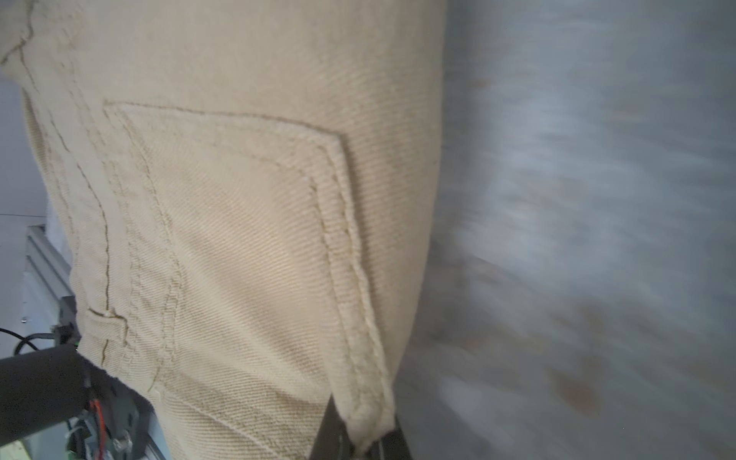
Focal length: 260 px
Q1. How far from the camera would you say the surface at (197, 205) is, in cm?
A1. Around 9.5cm.

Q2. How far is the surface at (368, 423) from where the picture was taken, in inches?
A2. Around 2.6in.

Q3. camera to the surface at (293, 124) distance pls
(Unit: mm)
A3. Around 61mm.

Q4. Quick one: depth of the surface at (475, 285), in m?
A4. Around 0.091m.

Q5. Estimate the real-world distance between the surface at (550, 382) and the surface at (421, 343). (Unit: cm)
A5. Around 4.1cm.

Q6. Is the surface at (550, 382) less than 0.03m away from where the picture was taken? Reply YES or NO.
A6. NO.

